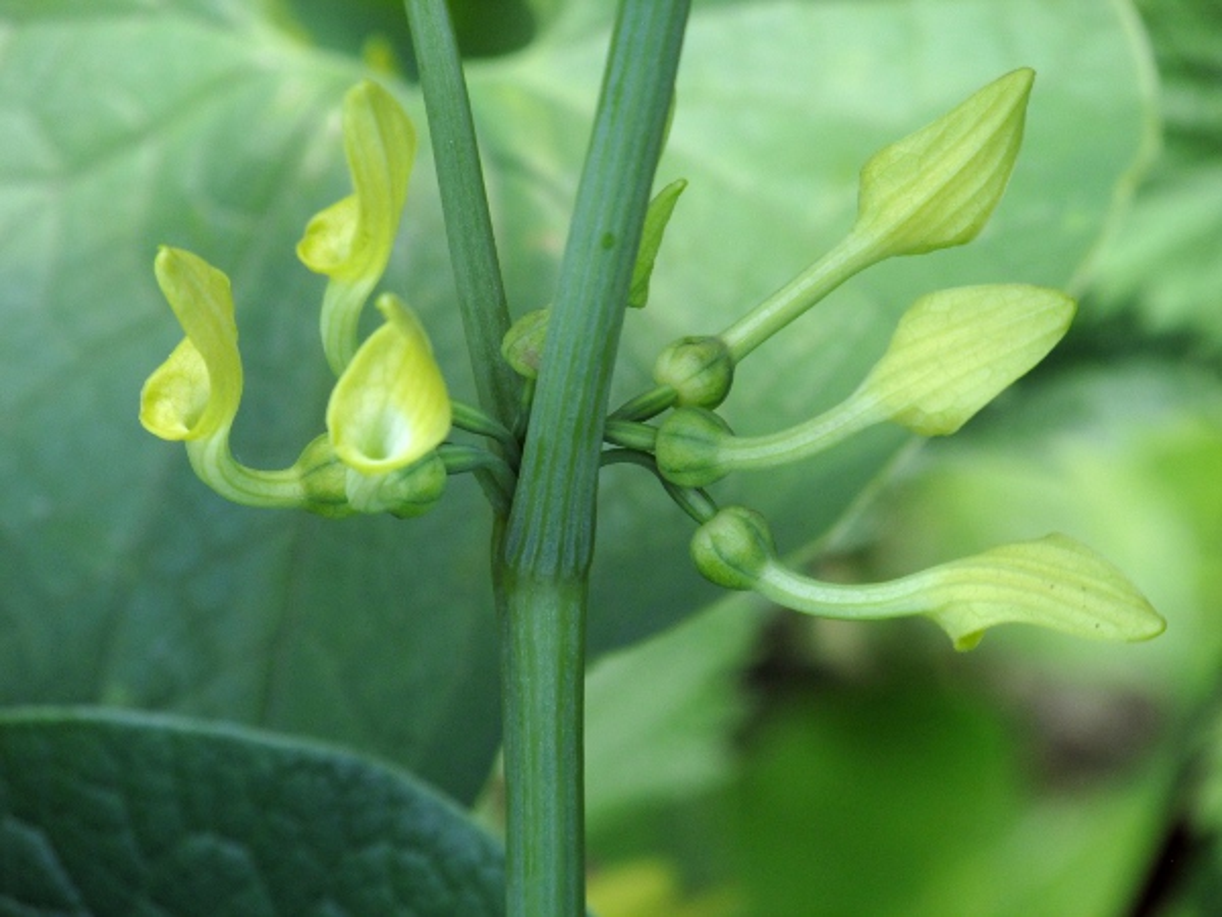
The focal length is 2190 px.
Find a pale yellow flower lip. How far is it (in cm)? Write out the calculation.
Pixel: (198, 357)
Opposite edges: (192, 439), (196, 255)
Size in the image = √((196 - 192)² + (439 - 255)²) = 184 px
Physical size ≈ 1.1 cm
Distance = focal length × physical size / size in the image = 2190 × 1.1 / 184 = 13.1 cm
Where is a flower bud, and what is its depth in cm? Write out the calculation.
Pixel: (964, 353)
Opposite edges: (878, 402), (1064, 294)
Size in the image = √((1064 - 878)² + (402 - 294)²) = 215 px
Physical size ≈ 1.3 cm
Distance = focal length × physical size / size in the image = 2190 × 1.3 / 215 = 13.2 cm
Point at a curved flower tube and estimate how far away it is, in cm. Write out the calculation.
Pixel: (941, 589)
Opposite edges: (693, 557), (1165, 622)
Size in the image = √((1165 - 693)² + (622 - 557)²) = 476 px
Physical size ≈ 2.9 cm
Distance = focal length × physical size / size in the image = 2190 × 2.9 / 476 = 13.3 cm
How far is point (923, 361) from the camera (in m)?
0.135
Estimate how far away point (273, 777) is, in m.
0.187
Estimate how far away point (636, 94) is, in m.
0.120
